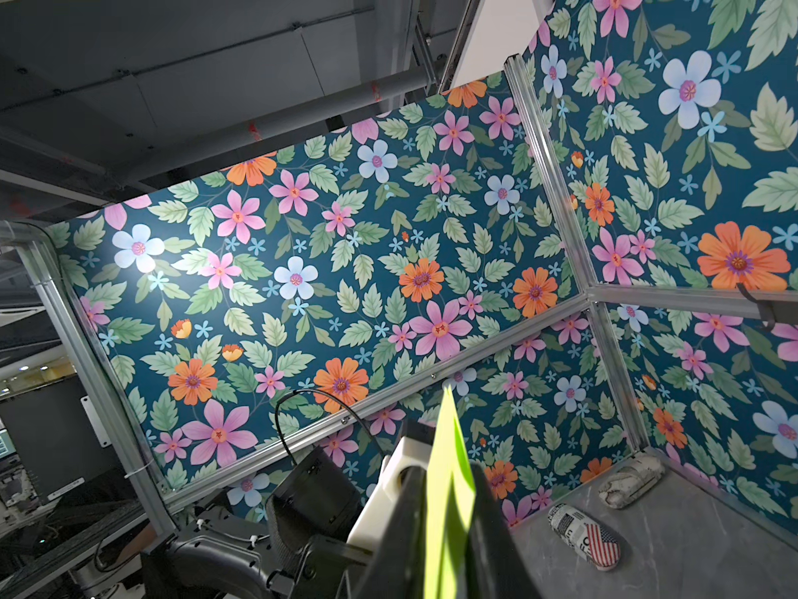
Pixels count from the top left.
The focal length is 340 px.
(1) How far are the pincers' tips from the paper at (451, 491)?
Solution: 0.7 in
